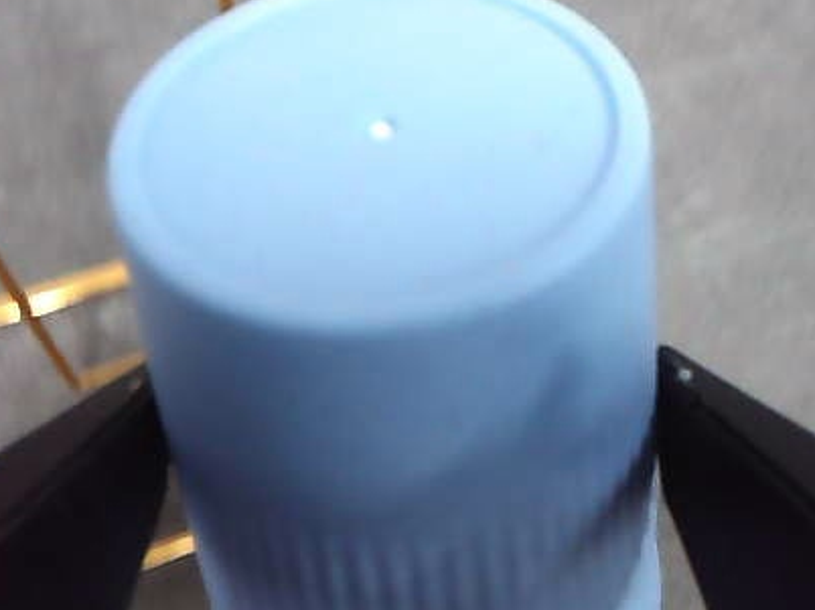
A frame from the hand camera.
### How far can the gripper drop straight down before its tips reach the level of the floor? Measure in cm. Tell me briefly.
The fingertips are 12.1 cm off the floor.

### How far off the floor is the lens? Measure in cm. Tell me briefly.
The lens's height over the floor is 24.1 cm.

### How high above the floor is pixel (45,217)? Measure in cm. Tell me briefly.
Pixel (45,217) is 0.0 cm above the floor.

